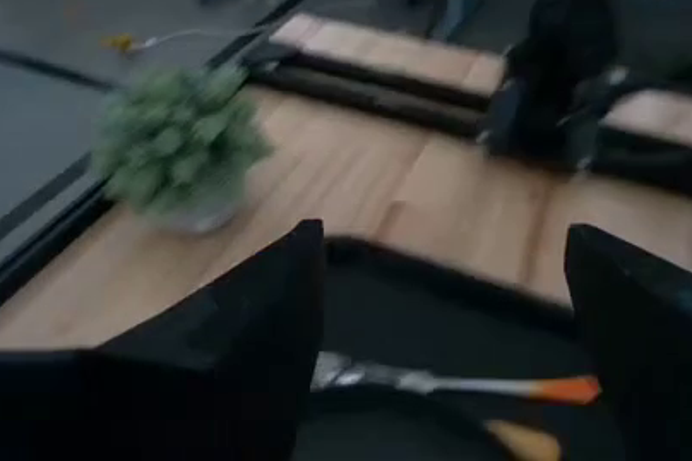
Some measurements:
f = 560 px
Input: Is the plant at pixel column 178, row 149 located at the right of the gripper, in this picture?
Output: nope
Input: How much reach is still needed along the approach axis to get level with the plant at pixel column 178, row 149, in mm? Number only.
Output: 311
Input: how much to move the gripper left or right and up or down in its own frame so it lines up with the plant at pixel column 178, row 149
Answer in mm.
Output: left by 192 / down by 86
